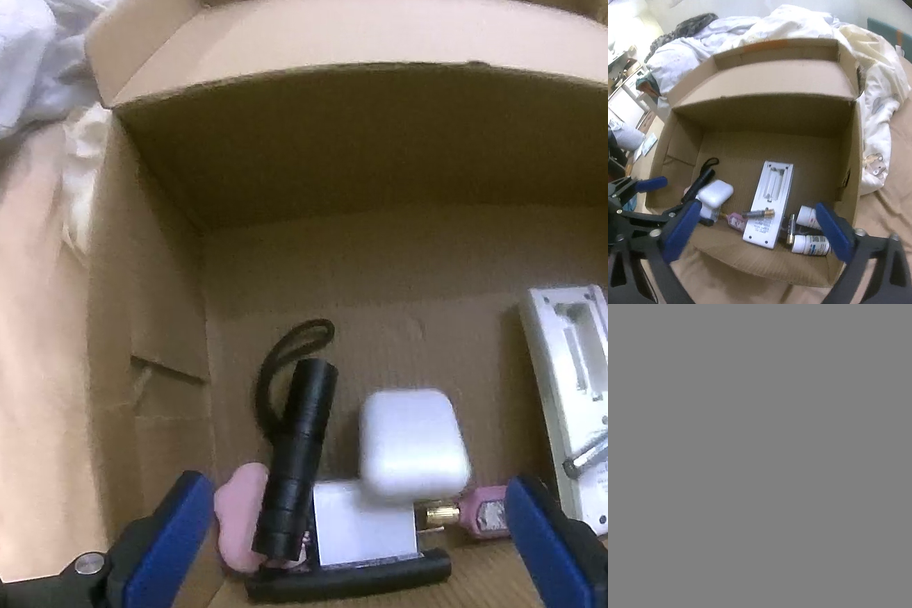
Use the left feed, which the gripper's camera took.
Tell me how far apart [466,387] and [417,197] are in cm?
9.6

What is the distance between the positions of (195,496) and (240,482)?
78mm

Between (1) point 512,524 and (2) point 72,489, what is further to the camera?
(2) point 72,489

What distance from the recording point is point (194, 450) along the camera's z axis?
0.17 metres

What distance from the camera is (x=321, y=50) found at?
0.13 metres

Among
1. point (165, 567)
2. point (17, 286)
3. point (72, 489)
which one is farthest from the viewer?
point (17, 286)

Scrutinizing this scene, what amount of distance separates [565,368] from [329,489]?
0.12m

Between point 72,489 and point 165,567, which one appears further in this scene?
point 72,489

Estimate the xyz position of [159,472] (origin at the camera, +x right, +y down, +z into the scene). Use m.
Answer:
(-0.050, 0.055, 0.131)

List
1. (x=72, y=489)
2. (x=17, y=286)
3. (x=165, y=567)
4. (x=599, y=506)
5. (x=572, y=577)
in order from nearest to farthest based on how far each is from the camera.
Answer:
(x=572, y=577) → (x=165, y=567) → (x=599, y=506) → (x=72, y=489) → (x=17, y=286)

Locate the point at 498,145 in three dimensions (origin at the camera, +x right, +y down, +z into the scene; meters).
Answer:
(0.079, -0.069, 0.159)

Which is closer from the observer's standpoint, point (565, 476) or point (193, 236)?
point (565, 476)

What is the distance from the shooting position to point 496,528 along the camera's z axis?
0.16 meters

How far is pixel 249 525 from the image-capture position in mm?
162

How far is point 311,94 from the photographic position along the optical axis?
0.429ft

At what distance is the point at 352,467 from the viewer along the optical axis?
18.2 centimetres

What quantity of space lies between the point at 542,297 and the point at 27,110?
1.587 ft

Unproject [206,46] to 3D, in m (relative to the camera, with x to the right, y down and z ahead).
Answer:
(-0.044, -0.108, 0.153)

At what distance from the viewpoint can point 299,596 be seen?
0.436ft

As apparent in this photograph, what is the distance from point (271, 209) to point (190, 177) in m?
0.05

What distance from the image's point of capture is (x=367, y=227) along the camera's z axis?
215 mm

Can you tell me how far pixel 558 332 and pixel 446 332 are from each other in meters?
0.06

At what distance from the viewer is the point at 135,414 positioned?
124 mm
